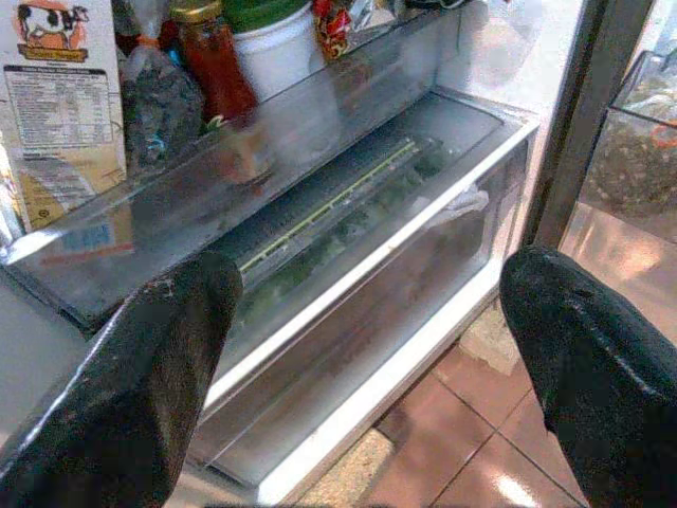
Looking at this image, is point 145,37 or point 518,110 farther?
point 518,110

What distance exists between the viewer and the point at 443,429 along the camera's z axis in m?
0.68

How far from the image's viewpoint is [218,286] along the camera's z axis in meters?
0.09

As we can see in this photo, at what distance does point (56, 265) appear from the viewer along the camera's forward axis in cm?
32.0

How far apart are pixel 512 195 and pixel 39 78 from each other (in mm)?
500

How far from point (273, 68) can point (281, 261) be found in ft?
0.57

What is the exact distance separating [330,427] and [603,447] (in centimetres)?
55.6

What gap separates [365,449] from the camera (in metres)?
0.63

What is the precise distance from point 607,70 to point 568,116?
0.08m

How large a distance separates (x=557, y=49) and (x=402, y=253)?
249 millimetres

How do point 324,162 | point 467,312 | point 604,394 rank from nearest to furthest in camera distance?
1. point 604,394
2. point 324,162
3. point 467,312

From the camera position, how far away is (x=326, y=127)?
1.458ft

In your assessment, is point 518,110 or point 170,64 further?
point 518,110

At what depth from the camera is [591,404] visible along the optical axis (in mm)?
68

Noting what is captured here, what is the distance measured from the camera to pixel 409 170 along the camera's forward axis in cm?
47.4

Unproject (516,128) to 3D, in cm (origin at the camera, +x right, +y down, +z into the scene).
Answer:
(19.9, -14.2, 48.9)

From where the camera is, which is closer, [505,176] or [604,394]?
[604,394]

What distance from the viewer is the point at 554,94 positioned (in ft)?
1.48

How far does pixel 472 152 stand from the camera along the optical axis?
47.7 centimetres

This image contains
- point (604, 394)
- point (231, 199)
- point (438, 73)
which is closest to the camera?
point (604, 394)

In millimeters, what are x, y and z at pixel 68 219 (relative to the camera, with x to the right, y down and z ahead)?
(-194, -25, 309)

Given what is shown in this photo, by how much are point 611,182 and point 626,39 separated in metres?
0.13

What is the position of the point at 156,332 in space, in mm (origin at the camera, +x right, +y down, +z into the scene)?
(-28, 12, 65)
